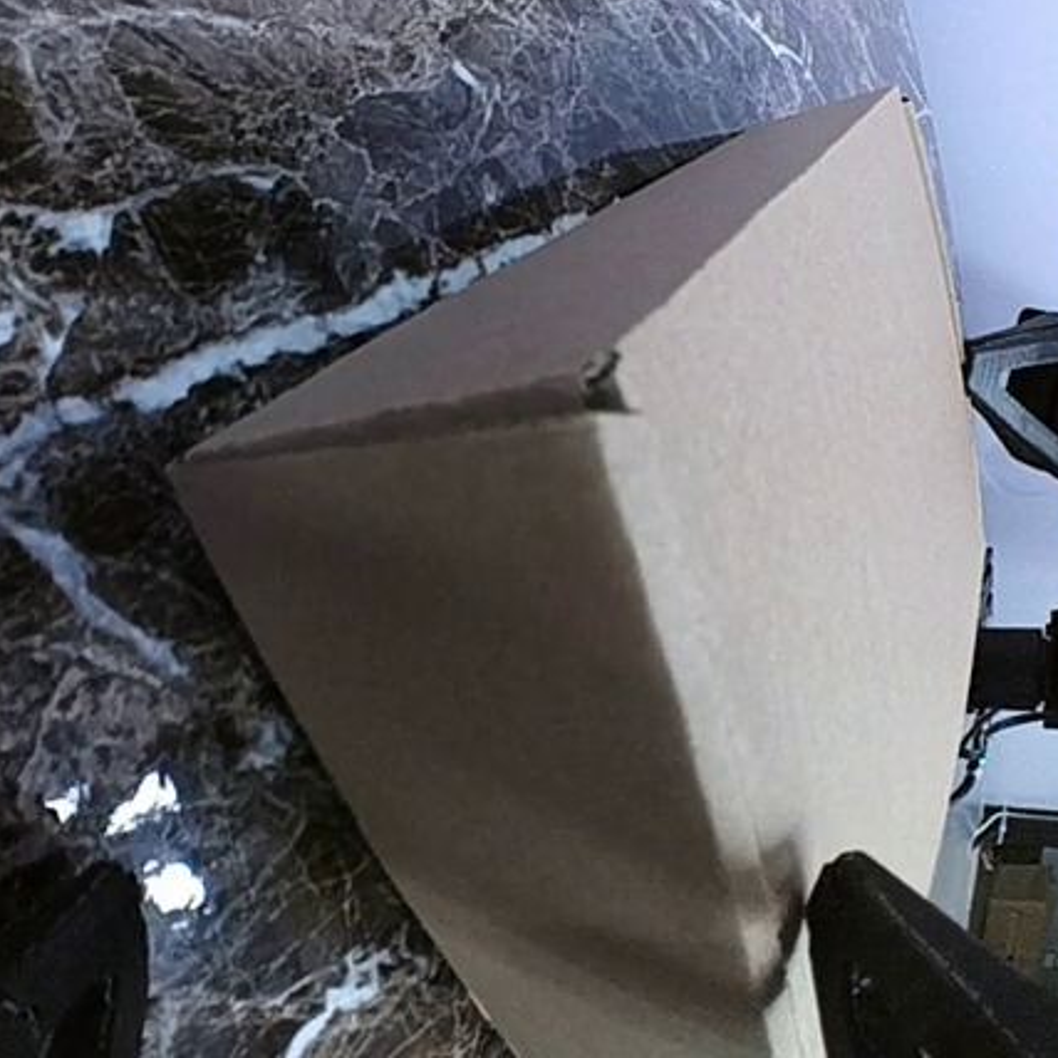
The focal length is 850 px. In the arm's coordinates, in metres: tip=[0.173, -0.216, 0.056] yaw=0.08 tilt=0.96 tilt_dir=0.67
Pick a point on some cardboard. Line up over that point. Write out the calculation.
Cardboard: at (598, 563)
Going straight down, the gripper lands at: (258, 826)
Offset right in the picture ≈ -0.014 m, after correcting for the viewing angle (in raw pixels, the point is right of the landing spot)
Offset up in the picture ≈ 0.044 m
Picture right, in the arm's axes = (cos(yaw), sin(yaw)) = (cos(0.08), sin(0.08)) = (0.997, 0.080)
Picture up, in the arm's axes = (-sin(yaw), cos(yaw)) = (-0.080, 0.997)
Move = offset right × picture right + offset up × picture up = -0.014 × (0.997, 0.080) + 0.044 × (-0.080, 0.997) = (-0.017, 0.043) m
Goal = tip + move = (0.173, -0.216) + (-0.017, 0.043) = (0.156, -0.173) m
Distance to move = √((-0.017)² + 0.043²) = 0.046 m
Already lined up (within 0.02 m)? 0.046 ≥ 0.02, so no
